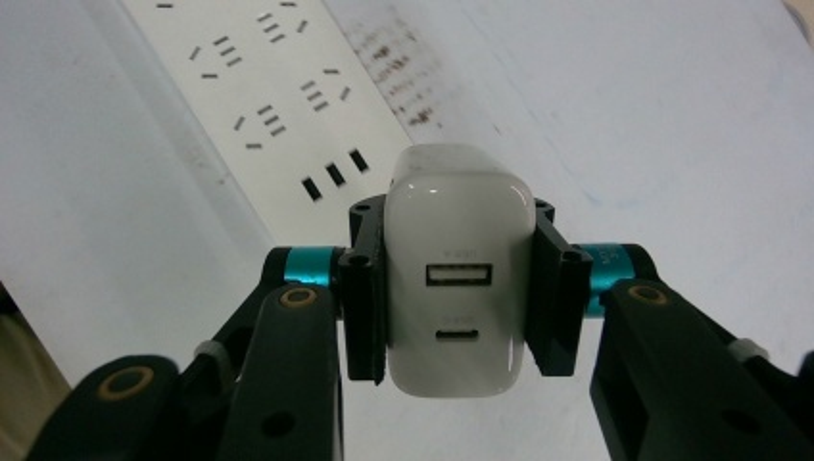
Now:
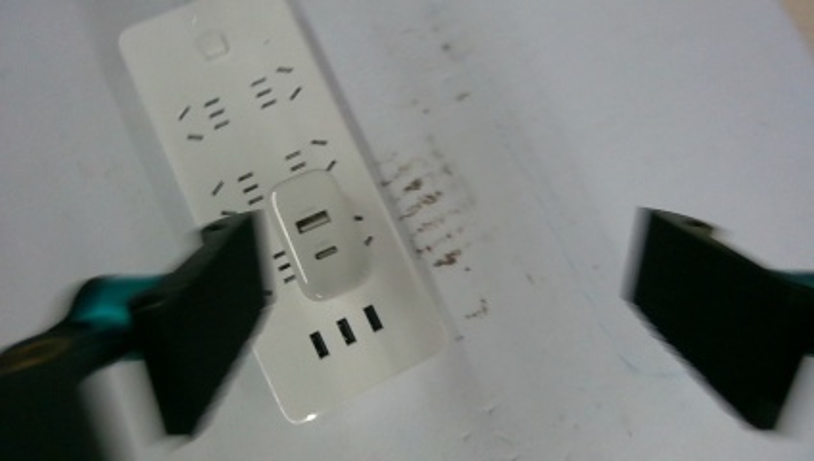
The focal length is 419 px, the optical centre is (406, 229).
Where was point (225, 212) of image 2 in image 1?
[205, 75]
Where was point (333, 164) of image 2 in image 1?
[303, 23]
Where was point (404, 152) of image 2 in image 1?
[368, 22]
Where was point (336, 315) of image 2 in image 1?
[325, 161]
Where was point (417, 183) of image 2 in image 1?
[384, 50]
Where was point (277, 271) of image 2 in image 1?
[263, 126]
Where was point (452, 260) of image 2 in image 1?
[424, 118]
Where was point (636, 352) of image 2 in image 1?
[597, 187]
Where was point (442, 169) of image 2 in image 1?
[406, 36]
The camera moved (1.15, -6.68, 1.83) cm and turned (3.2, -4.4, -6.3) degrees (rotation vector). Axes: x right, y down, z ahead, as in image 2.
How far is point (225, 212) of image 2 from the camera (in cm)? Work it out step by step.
Match in image 1: (205, 75)
Lens distortion: small
Corrected for the turn = (205, 75) rotated by (-3.2, 4.4, 6.3) degrees = (262, 87)
Disparity in y = 87 - 212 = -125 px
Pixels from centre = 87 - 229 = -142 px
Depth = (focal length * move down - pixels from centre * move ahead) / disparity = (419 * (-6.68) - (-142) * 1.83) / (-125) = (-2798.92 - (-259.86)) / (-125) = -2539.06 / (-125) = 20.3 cm
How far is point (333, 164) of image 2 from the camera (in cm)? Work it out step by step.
Match in image 1: (303, 23)
Lens distortion: small
Corrected for the turn = (303, 23) rotated by (-3.2, 4.4, 6.3) degrees = (360, 46)
Disparity in y = 46 - 164 = -118 px
Pixels from centre = 46 - 229 = -183 px
Depth = (focal length * move down - pixels from centre * move ahead) / disparity = (419 * (-6.68) - (-183) * 1.83) / (-118) = (-2798.92 - (-334.89)) / (-118) = -2464.03 / (-118) = 20.9 cm
